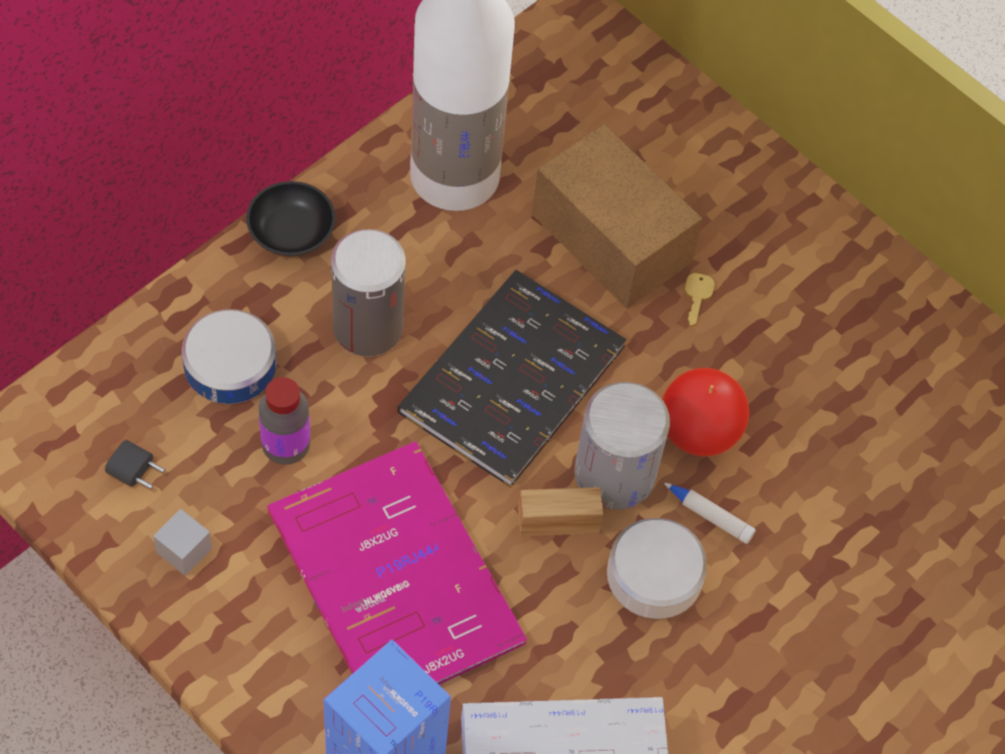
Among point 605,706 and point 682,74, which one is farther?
point 682,74

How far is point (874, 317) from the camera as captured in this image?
205.4cm

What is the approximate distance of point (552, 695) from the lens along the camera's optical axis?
6.053 feet

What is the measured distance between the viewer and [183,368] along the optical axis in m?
1.973

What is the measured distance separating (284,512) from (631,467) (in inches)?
12.24

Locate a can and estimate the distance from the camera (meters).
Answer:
(229, 356), 1.952 meters

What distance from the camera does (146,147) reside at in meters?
2.298

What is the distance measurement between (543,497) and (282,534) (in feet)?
0.760

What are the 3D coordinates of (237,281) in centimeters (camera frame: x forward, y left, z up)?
(203.4, 25.0, 9.1)

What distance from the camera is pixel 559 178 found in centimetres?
201.9

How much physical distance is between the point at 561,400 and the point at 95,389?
42.6 centimetres

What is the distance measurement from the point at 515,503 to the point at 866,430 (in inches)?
13.24

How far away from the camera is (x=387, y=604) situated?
6.125 feet

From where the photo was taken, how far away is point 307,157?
8.459 feet

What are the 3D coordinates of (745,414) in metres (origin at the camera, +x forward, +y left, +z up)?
(1.931, -0.218, -0.033)

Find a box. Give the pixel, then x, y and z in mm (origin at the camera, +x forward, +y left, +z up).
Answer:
[615, 215], at (2001, -106, 150)

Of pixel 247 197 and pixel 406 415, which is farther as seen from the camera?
pixel 247 197

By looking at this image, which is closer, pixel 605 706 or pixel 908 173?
pixel 605 706

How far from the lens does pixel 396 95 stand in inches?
103.80
